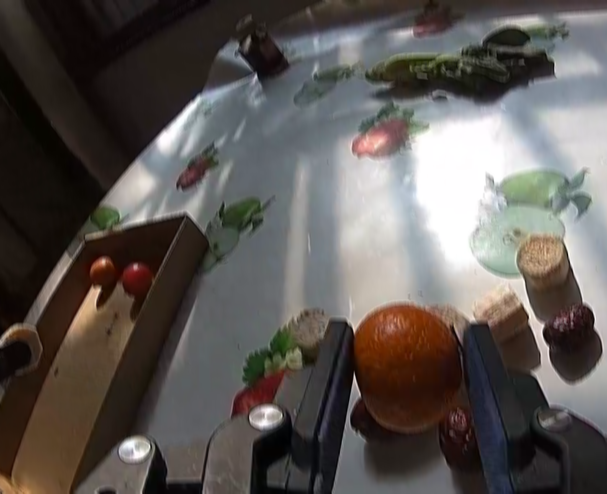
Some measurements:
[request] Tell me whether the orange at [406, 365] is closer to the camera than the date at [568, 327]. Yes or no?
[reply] Yes
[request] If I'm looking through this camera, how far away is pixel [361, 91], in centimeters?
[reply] 47.2 centimeters
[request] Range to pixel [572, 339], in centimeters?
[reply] 17.4 centimeters
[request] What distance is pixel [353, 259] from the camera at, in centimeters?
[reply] 30.0 centimeters
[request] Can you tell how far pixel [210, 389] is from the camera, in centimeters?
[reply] 29.0 centimeters
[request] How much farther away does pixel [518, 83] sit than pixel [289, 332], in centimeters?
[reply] 5.6 centimeters
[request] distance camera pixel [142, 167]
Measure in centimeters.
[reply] 61.9 centimeters
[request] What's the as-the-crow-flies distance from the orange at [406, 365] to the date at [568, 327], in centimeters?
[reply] 12.0 centimeters
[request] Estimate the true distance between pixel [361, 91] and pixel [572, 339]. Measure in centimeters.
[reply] 37.4 centimeters
